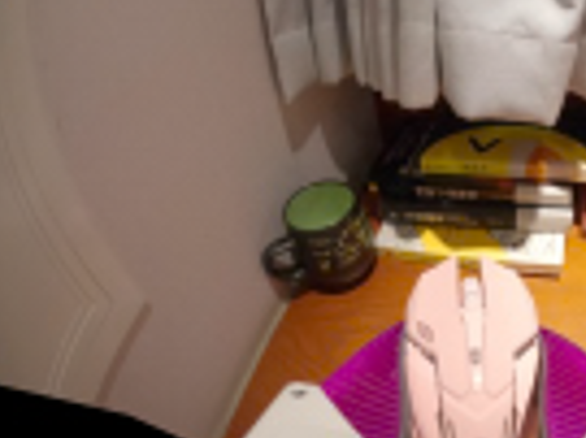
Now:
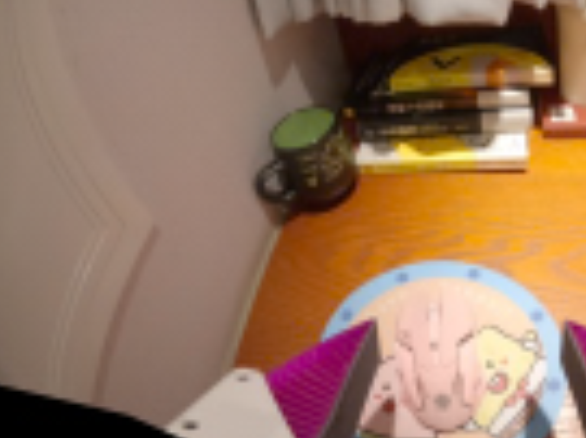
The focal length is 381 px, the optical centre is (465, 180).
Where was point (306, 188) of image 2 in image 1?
[317, 270]
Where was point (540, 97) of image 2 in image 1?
[583, 194]
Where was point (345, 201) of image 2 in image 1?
[360, 284]
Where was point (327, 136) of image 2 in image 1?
[345, 221]
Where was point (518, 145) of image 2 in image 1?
[554, 249]
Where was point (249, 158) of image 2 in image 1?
[258, 229]
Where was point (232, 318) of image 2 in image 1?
[227, 391]
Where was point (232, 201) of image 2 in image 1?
[236, 277]
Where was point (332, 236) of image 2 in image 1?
[340, 324]
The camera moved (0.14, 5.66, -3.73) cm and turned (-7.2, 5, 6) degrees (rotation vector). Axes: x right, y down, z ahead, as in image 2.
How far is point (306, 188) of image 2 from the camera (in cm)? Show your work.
In image 1: (317, 270)
Lens distortion: too large to triangulate
Depth by eye ≈ 39.9 cm
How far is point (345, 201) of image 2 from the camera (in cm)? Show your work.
In image 1: (360, 284)
Lens distortion: too large to triangulate
Depth by eye ≈ 44.2 cm
